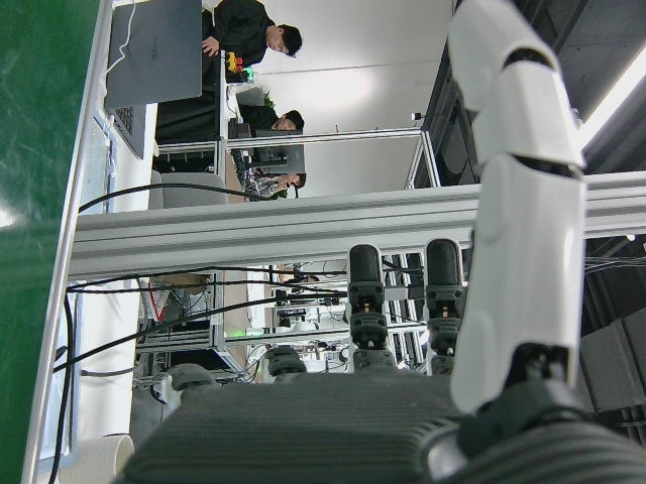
[request] Along the viewing direction, how far away is the spot at (504, 284)?
A. 82 millimeters B. 215 millimeters C. 133 millimeters
[reply] A.
[request] Need depth of the spot at (216, 412) from the camera.
A. 150 millimeters B. 91 millimeters
[reply] B.
[request] What's the distance from my viewpoint to the spot at (556, 449)?
A. 127 millimeters B. 68 millimeters
[reply] B.
[request] Say how far the spot at (504, 284) is from the spot at (551, 246).
[reply] 10 millimeters.
[request] What's the depth to the spot at (82, 166)?
A. 513 millimeters B. 350 millimeters
[reply] B.
[request] What's the depth to the spot at (479, 210)?
A. 171 millimeters B. 50 millimeters C. 92 millimeters
[reply] C.
